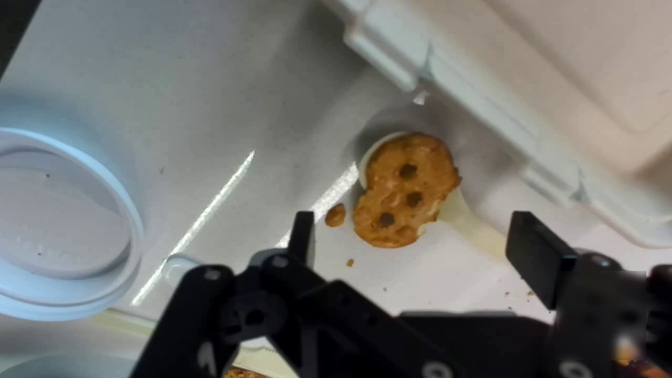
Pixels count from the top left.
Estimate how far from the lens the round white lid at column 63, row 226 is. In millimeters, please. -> Approx. 178 millimeters
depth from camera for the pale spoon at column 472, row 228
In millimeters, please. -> Approx. 194 millimeters
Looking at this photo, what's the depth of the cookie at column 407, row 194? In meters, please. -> Approx. 0.172 meters
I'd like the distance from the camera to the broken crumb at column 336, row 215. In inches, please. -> Approx. 7.3 inches
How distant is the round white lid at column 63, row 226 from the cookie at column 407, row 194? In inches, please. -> Approx. 6.2 inches
